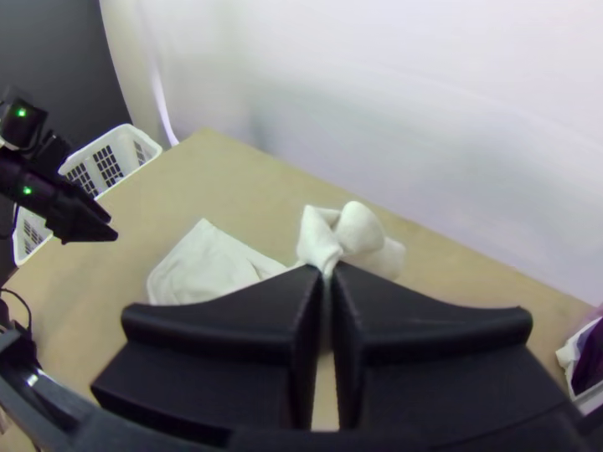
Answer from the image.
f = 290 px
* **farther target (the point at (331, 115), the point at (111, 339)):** the point at (331, 115)
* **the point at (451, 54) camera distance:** 311 millimetres
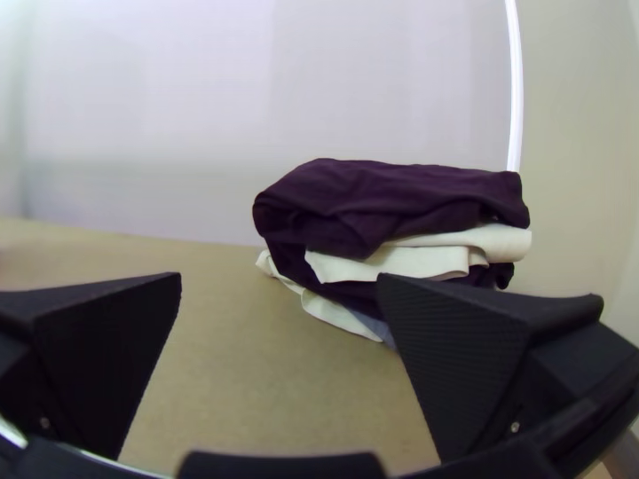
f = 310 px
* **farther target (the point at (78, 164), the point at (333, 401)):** the point at (78, 164)
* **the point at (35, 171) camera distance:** 552 millimetres
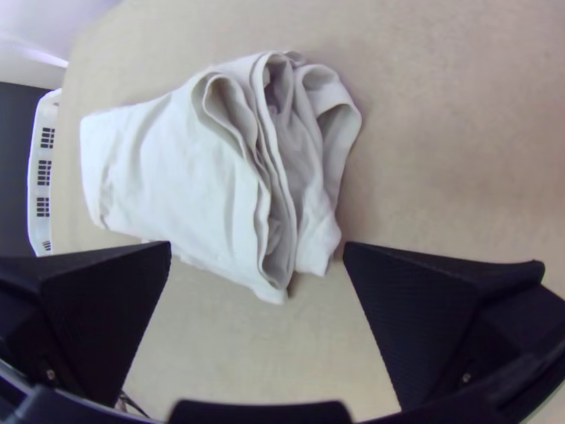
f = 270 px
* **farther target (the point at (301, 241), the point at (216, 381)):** the point at (216, 381)
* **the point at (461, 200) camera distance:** 139 millimetres
